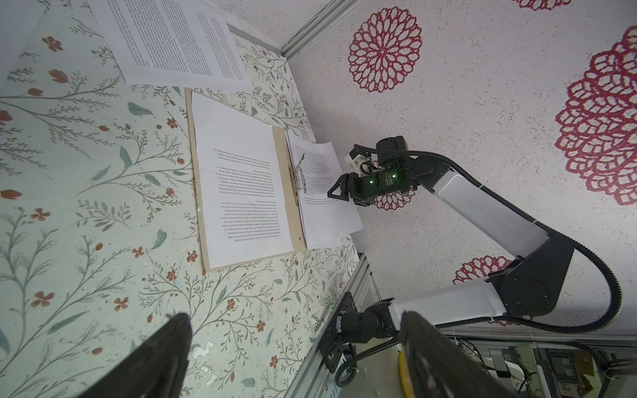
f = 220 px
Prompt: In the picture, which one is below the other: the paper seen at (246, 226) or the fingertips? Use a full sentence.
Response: The fingertips appear below the paper seen at (246, 226) in the picture.

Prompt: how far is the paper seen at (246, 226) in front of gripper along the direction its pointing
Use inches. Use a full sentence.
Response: The forward distance from the fingertips along the gripper's pointing direction to the paper seen at (246, 226) is 11.5 inches.

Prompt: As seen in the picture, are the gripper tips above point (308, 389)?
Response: Yes.

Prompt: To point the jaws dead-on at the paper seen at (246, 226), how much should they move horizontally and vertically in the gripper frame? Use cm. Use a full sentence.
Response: The alignment correction needed for the paper seen at (246, 226) in the gripper's frame is 9.7 centimeters to the left and 14.6 centimeters down.

